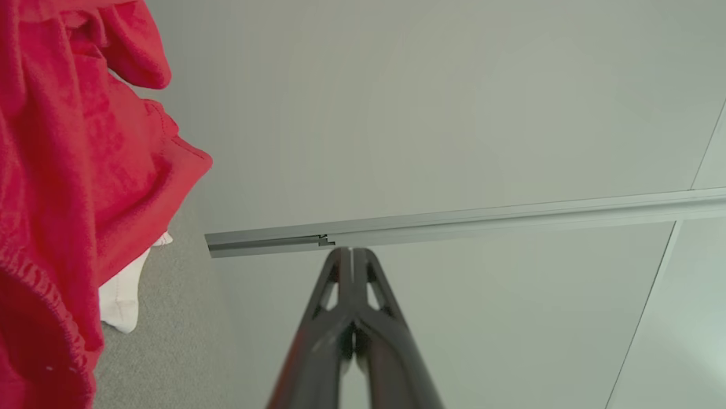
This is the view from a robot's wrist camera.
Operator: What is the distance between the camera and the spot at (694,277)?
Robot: The spot at (694,277) sits about 62.3 cm away.
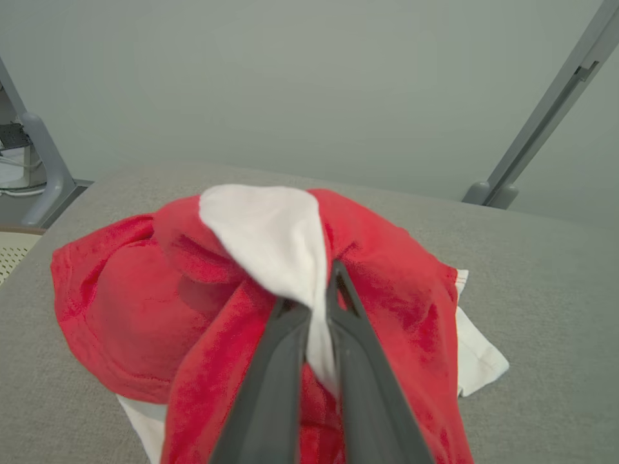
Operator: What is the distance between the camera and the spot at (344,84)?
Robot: The spot at (344,84) sits about 54.3 cm away.
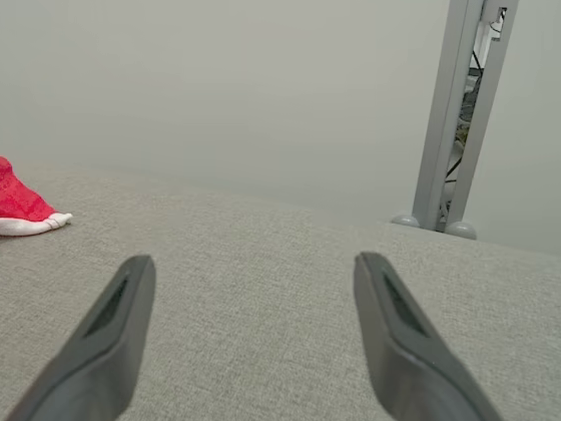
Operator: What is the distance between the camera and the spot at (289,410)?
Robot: The spot at (289,410) sits about 21.1 cm away.
